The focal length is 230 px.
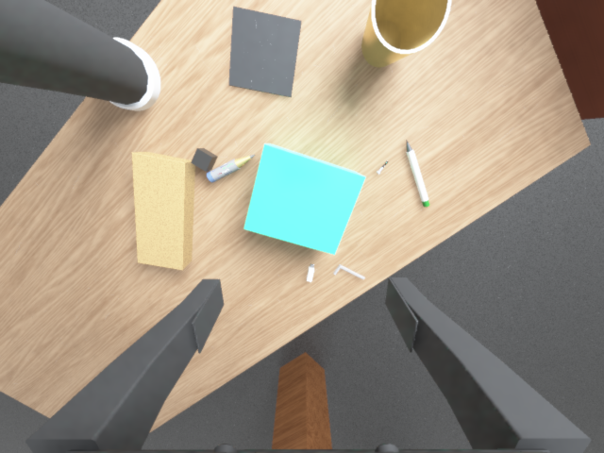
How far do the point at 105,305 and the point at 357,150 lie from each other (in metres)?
0.606

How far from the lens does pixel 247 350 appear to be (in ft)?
1.760

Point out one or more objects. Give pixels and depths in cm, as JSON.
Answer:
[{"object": "plug", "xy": [310, 273], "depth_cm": 45.7}, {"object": "cube", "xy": [204, 159], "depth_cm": 36.7}, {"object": "tile", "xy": [263, 51], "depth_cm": 33.6}, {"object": "cup", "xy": [401, 28], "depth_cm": 32.3}, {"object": "hex key", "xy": [348, 271], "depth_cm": 45.9}, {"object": "marker", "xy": [227, 168], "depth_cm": 37.9}]

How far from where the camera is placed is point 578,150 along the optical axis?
38.6 centimetres

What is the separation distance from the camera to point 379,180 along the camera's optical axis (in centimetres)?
40.4

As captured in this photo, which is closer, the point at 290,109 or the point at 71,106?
the point at 290,109

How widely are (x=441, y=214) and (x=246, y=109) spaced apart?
0.388 metres

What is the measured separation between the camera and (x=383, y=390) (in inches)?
62.36

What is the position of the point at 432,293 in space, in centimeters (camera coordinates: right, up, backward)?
(75.0, -38.2, -131.6)

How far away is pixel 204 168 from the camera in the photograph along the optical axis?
1.219 feet

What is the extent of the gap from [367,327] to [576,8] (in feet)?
4.652

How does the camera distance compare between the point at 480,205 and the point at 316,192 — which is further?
the point at 480,205

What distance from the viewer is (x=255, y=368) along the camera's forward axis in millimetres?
1517

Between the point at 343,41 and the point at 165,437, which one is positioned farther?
the point at 165,437

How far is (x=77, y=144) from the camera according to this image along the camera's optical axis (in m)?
0.384

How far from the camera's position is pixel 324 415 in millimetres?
1224

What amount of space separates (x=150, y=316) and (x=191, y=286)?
128 millimetres

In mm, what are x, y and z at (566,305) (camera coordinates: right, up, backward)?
(1550, -461, -1344)
